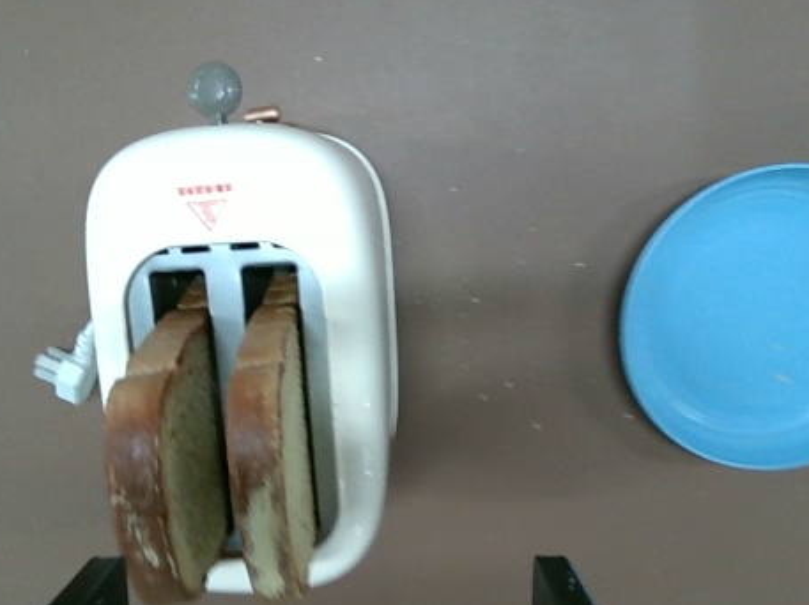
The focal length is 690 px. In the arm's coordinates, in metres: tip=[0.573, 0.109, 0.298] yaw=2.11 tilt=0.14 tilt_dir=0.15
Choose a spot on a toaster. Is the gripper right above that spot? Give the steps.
Toaster: at (344, 305)
Where the gripper would land: (371, 374)
Gap right in the picture ≈ -0.011 m
Gap up in the picture ≈ 0.033 m
Picture right, in the arm's axes = (cos(yaw), sin(yaw)) = (cos(2.11), sin(2.11)) = (-0.513, 0.858)
Picture up, in the arm's axes = (-sin(yaw), cos(yaw)) = (-0.858, -0.513)
Move = gap right * picture right + gap up * picture up = -0.011 * (-0.513, 0.858) + 0.033 * (-0.858, -0.513) = (-0.023, -0.026) m
New position = tip + move = (0.573, 0.109) + (-0.023, -0.026) = (0.550, 0.083) m
Length of the move = sqrt((-0.023)^2 + (-0.026)^2) = 0.035 m
Lined up (within 0.02 m)? 0.035 >= 0.02, so no
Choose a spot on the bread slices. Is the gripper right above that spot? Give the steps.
Bread slices: at (206, 453)
Where the gripper would land: (371, 374)
Gap right in the picture ≈ -0.072 m
Gap up in the picture ≈ -0.028 m
Picture right, in the arm's axes = (cos(yaw), sin(yaw)) = (cos(2.11), sin(2.11)) = (-0.513, 0.858)
Picture up, in the arm's axes = (-sin(yaw), cos(yaw)) = (-0.858, -0.513)
Move = gap right * picture right + gap up * picture up = -0.072 * (-0.513, 0.858) + (-0.028) * (-0.858, -0.513) = (0.061, -0.047) m
New position = tip + move = (0.573, 0.109) + (0.061, -0.047) = (0.634, 0.062) m
Length of the move = sqrt(0.061^2 + (-0.047)^2) = 0.077 m
Lined up (within 0.02 m)? 0.077 >= 0.02, so no
